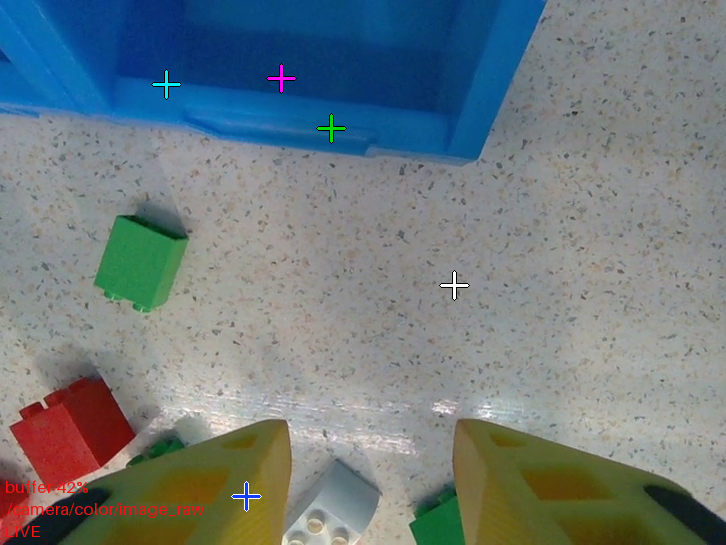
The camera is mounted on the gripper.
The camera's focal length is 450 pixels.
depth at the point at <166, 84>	17cm
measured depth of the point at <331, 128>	17cm
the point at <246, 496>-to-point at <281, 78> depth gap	15cm
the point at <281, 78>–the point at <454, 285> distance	13cm
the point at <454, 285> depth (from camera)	23cm
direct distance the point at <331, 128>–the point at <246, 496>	14cm
